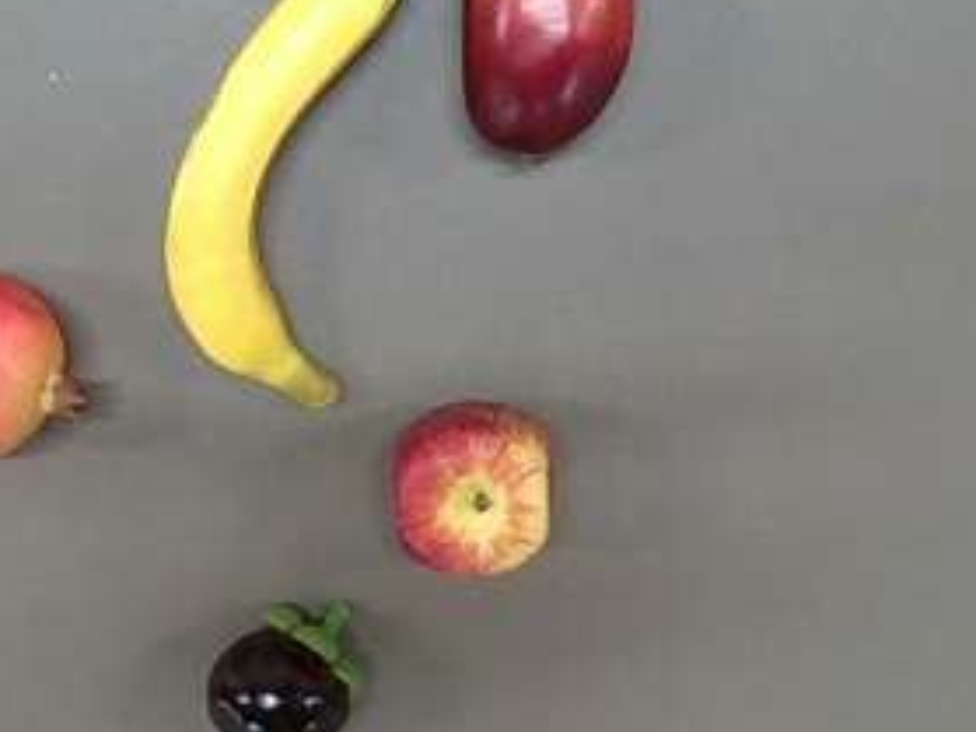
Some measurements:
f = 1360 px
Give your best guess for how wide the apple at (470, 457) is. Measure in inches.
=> About 2.3 in.
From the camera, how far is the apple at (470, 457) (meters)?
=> About 0.528 m.
